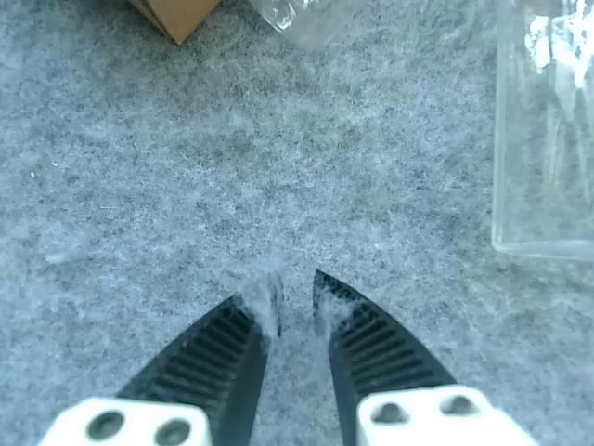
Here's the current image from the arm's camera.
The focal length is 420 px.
How far is point <368, 43> from where the picture was taken? I need it in cm. Round it. Say it as you would aloud.

Fourteen centimetres

What's the depth of point <398, 159> in this frame? I need it in cm. Round it. Say it as you would aloud.

Thirteen centimetres

How far from the camera would you say point <489, 241> is? I need it in cm. Round it. Say it as you would aloud.

Thirteen centimetres

So how far away from us is point <507, 78> in this picture? I need it in cm. Round it. Say it as you would aloud.

Thirteen centimetres

How far away from the viewer does point <183, 155> sit? I need it in cm. Round it. Say it as you would aloud.

Fourteen centimetres

Checking: how far is point <489, 241> from point <163, 244>? I need it in cm. Round it. Say it as you would aloud.

Ten centimetres

